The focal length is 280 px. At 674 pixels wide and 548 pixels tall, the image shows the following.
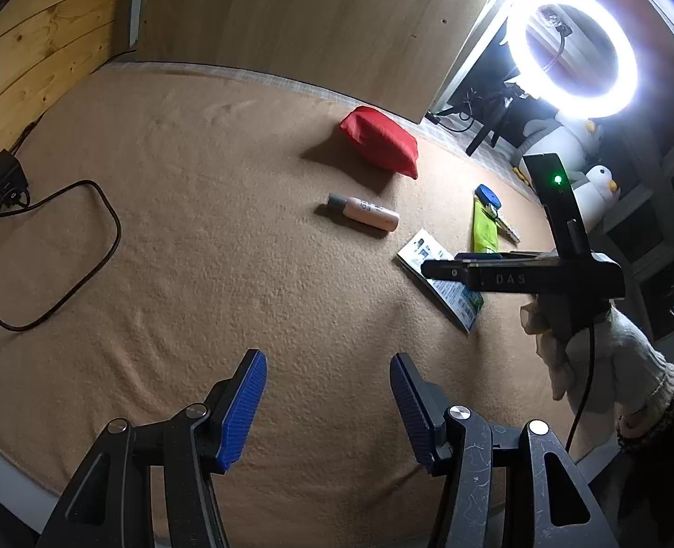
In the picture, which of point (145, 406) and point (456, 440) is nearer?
point (456, 440)

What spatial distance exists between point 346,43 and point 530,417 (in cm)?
58.7

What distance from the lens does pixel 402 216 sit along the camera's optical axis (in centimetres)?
30.6

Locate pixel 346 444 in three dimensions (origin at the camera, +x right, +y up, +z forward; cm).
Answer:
(0.7, -12.1, 17.5)

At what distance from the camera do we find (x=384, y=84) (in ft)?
1.326

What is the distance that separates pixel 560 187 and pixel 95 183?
1.288 feet

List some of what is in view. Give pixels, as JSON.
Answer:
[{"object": "wooden board", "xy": [28, 73]}, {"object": "bright ring light", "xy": [571, 55]}, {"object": "black cable", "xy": [51, 253]}]

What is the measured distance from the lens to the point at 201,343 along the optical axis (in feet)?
0.571

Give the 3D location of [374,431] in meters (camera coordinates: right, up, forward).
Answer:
(0.029, -0.117, 0.186)

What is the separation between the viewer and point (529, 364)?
0.279 m

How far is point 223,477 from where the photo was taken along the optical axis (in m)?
0.136

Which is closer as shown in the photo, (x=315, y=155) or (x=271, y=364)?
(x=271, y=364)

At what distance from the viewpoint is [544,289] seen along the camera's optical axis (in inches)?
6.05

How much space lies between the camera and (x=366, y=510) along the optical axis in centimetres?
15.2

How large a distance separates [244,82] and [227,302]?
35.8 cm

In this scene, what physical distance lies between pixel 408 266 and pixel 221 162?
8.45 inches

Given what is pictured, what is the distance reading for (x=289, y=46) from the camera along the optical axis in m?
0.347
